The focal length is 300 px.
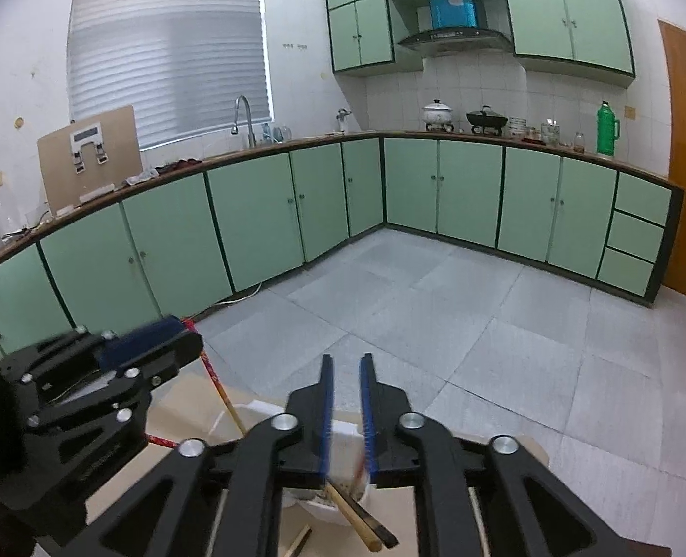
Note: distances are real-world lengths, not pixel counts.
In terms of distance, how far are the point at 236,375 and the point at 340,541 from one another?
1010 millimetres

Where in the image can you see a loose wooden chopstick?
(296, 551)

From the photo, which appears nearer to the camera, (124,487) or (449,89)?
(124,487)

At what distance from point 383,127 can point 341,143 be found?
1049 millimetres

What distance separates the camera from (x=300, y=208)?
1.726m

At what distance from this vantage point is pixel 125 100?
47.47 inches

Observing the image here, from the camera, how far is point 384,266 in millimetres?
1861

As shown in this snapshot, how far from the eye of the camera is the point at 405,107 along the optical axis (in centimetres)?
236.9

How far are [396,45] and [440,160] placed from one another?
39.56 inches

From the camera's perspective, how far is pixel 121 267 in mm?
1093

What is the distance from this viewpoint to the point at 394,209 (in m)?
2.326

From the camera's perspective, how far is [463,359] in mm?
1107

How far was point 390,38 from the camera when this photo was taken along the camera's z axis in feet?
5.654

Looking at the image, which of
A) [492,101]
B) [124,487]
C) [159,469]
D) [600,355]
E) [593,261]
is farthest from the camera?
[492,101]

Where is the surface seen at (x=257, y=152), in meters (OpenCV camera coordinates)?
(-0.441, -0.653, 1.427)

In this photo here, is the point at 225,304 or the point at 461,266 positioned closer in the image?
the point at 225,304

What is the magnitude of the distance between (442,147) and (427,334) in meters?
1.275

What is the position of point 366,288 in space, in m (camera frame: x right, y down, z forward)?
(0.126, 0.056, 1.651)

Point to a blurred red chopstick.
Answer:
(360,466)
